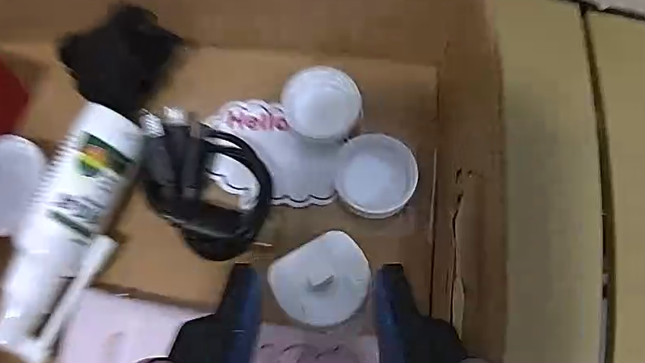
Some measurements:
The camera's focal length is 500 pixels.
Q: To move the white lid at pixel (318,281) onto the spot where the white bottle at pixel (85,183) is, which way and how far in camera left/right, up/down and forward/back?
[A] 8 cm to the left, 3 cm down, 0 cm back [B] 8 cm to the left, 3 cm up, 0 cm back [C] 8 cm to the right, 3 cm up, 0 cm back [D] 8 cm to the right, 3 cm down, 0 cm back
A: B
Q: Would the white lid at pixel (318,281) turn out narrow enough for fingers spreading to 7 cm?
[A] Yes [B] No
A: A
